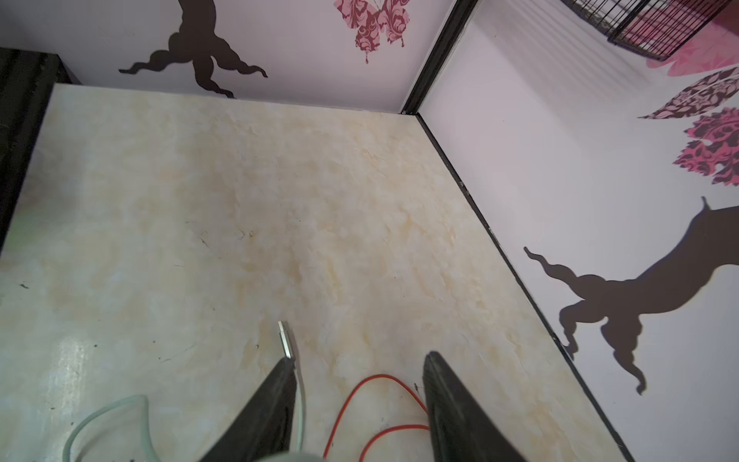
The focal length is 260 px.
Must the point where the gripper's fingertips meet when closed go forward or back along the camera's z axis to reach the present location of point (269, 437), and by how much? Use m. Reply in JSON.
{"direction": "back", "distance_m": 0.025}

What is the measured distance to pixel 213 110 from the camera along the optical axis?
0.474 m

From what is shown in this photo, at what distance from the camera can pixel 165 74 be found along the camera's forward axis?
0.500m

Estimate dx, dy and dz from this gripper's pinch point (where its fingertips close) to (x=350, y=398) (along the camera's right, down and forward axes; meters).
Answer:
(-0.008, 0.147, 0.210)

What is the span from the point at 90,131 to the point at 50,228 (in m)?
0.156

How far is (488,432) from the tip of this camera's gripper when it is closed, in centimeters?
4.7

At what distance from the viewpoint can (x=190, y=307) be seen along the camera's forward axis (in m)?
0.300

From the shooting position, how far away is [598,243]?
43.1 cm

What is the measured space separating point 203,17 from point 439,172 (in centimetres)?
53.7

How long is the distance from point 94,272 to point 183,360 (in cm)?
13.8

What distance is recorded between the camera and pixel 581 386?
1.434 feet

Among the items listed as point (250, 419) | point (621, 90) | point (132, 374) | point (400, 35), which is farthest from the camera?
point (400, 35)

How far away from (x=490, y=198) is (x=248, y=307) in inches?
20.79

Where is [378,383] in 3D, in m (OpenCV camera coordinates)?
(0.024, 0.193, 0.324)

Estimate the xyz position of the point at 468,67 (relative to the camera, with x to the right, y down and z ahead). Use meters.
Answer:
(0.256, -0.327, 0.599)

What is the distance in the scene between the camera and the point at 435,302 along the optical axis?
1.365 feet

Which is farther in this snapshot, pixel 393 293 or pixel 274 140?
pixel 274 140

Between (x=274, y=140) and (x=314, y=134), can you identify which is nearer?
(x=274, y=140)

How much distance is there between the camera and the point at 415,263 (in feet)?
1.455

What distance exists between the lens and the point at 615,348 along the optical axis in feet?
1.388

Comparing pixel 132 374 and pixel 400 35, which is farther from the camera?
pixel 400 35

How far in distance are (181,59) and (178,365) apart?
1.646 feet

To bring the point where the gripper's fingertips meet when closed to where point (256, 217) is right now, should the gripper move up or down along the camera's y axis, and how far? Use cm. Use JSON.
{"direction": "up", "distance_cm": 5.2}

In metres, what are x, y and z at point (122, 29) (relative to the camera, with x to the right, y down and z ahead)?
(-0.392, -0.294, 0.430)

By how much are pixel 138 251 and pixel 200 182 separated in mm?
120

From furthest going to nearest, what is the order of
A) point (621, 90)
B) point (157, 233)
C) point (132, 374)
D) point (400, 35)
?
point (400, 35)
point (621, 90)
point (157, 233)
point (132, 374)

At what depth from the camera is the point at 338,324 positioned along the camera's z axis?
0.347 m
